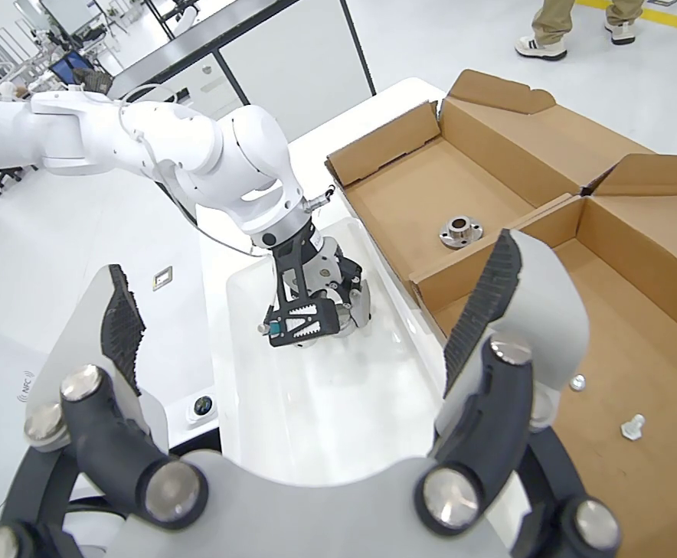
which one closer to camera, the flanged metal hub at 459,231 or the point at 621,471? The point at 621,471, it seems.
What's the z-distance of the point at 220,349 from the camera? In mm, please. 552 mm or so.
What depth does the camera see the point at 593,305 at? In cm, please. I'd estimate 40.2 cm.
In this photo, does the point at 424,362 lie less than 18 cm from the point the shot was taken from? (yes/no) No.
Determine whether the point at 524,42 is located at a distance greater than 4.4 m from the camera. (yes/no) No.
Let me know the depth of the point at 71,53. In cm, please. About 362.4 cm from the camera.
